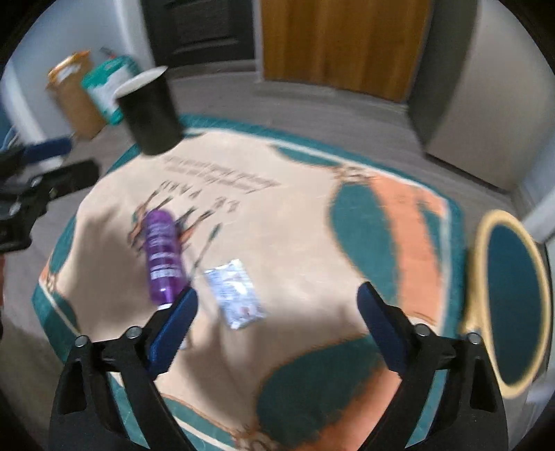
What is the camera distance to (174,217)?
21.3 centimetres

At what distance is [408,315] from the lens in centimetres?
15.4

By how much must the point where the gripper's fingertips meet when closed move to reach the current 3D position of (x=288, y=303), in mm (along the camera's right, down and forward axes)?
(7, 25, 38)

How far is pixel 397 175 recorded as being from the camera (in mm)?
231

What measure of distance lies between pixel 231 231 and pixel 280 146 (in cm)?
13.1

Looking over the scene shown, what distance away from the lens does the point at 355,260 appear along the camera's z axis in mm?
186

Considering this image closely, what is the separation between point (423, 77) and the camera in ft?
1.674

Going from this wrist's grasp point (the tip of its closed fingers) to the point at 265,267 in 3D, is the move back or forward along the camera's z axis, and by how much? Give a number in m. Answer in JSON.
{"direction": "forward", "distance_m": 0.055}

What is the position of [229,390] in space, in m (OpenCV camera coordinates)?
(-0.037, 0.125, 0.128)

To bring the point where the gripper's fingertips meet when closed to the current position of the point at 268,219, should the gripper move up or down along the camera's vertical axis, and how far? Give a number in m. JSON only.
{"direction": "up", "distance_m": 0.046}

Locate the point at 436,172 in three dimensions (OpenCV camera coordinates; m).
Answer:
(0.554, -0.198, 0.574)

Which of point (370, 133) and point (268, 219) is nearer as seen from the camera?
point (268, 219)

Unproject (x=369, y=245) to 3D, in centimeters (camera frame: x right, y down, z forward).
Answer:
(8.9, 1.6, 19.2)

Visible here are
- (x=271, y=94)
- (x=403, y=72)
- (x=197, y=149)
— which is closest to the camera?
(x=197, y=149)

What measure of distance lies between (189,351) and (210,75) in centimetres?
134.1

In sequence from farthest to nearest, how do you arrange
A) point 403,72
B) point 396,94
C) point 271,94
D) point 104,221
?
point 271,94
point 396,94
point 403,72
point 104,221

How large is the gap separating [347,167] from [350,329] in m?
0.181

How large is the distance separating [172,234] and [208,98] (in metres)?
0.907

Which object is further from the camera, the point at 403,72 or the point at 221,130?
the point at 403,72

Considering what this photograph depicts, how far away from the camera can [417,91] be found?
0.583 meters

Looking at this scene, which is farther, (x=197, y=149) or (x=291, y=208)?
(x=197, y=149)

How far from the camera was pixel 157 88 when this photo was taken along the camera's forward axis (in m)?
0.194

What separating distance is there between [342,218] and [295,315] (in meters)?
0.106

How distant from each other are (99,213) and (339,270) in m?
0.303

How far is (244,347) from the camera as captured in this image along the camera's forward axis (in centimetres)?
14.8

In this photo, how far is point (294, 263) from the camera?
18.7 centimetres

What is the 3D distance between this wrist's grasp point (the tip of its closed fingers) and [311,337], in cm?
6.0
